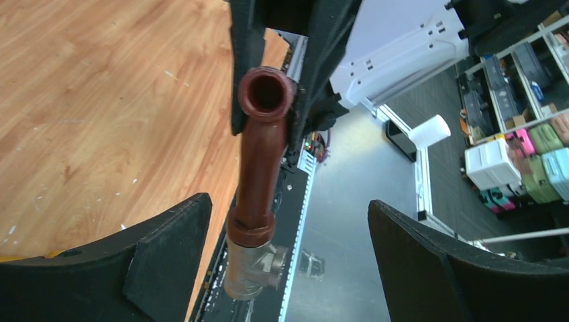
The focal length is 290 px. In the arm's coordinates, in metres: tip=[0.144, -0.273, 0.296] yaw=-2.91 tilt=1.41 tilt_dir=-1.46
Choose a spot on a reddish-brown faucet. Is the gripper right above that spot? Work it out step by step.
Reddish-brown faucet: at (260, 161)
Spot straight below the gripper: (273, 207)
Error right in the picture ≈ -0.026 m
Error up in the picture ≈ 0.008 m
Picture right, in the arm's axes = (cos(yaw), sin(yaw)) = (cos(-2.91), sin(-2.91)) = (-0.973, -0.230)
Picture up, in the arm's axes = (-sin(yaw), cos(yaw)) = (0.230, -0.973)
Move = error right * picture right + error up * picture up = -0.026 * (-0.973, -0.230) + 0.008 * (0.230, -0.973) = (0.027, -0.002) m
New position = tip + move = (0.144, -0.273) + (0.027, -0.002) = (0.171, -0.275) m
Distance to move = sqrt(0.027^2 + (-0.002)^2) = 0.027 m
Lined up (within 0.02 m)? 0.027 >= 0.02, so no
